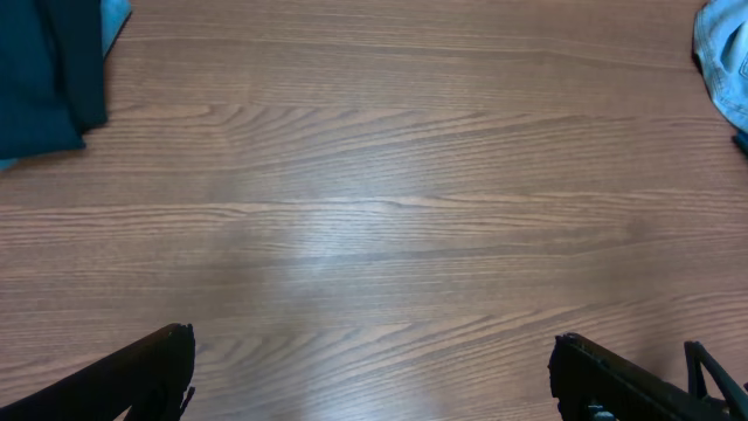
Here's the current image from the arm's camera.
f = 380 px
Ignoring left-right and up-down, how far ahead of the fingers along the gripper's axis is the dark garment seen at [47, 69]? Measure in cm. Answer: Around 31.5 cm to go.
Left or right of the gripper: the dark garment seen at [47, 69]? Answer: Left, no doubt.
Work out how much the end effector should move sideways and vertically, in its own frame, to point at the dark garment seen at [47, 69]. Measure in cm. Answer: The gripper should go 31.7 cm to the left and 3.5 cm up.
